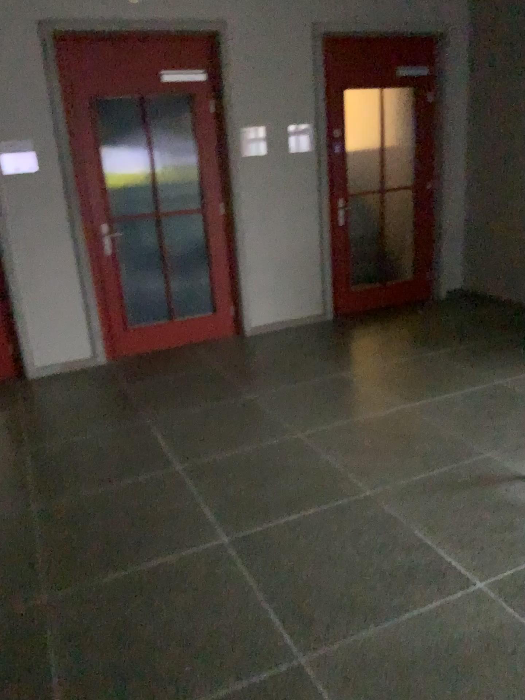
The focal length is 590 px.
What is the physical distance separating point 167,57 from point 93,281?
5.85 feet

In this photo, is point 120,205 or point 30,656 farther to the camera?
point 120,205

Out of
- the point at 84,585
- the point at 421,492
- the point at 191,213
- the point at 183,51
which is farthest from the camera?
the point at 191,213

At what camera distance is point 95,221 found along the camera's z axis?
450cm

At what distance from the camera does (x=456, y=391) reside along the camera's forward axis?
3.63 m

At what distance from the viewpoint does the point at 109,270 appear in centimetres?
465

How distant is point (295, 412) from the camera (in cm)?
351

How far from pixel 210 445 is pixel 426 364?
1784mm

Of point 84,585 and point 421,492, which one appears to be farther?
point 421,492

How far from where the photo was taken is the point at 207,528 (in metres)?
2.44

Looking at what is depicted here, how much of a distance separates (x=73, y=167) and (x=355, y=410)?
2711 millimetres

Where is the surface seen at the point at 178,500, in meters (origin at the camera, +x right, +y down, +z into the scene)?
(-0.38, 0.72, 2.66)

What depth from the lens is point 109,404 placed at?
12.6ft

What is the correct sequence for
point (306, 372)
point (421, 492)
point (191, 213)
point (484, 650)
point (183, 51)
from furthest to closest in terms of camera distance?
point (191, 213), point (183, 51), point (306, 372), point (421, 492), point (484, 650)

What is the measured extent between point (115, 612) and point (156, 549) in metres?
0.35

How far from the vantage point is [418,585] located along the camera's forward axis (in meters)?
2.02

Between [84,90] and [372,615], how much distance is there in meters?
3.94

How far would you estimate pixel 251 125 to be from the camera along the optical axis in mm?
4754

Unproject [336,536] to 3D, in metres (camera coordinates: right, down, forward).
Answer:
(0.30, 0.77, 2.33)

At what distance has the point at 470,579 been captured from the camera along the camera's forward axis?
6.64 ft

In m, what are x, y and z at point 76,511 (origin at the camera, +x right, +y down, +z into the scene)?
(-0.83, 0.76, 2.63)

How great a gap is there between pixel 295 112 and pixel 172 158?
1120 millimetres
